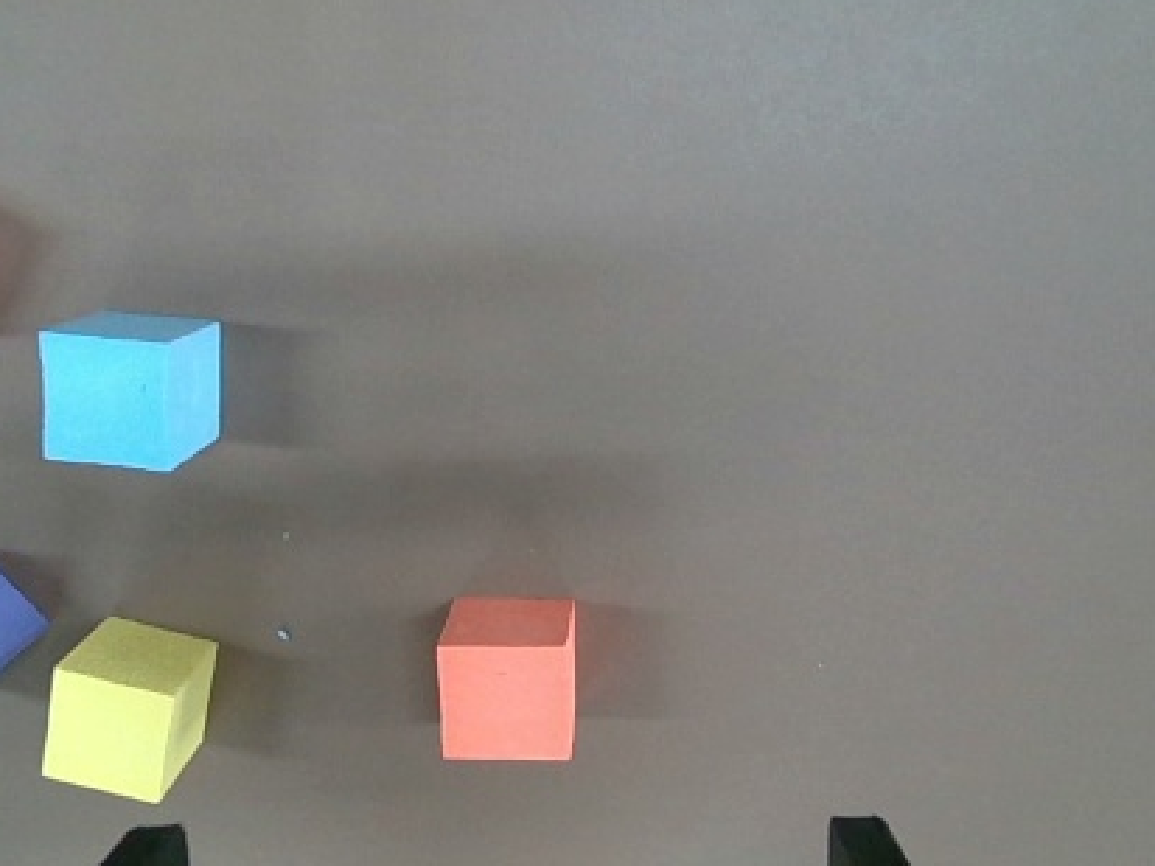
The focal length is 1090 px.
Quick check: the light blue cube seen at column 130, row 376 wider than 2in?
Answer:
yes
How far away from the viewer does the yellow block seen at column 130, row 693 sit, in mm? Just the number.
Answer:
520
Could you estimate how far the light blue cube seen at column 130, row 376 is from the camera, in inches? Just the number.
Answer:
18.9
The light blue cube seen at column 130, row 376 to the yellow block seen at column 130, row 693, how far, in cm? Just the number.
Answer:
15.7
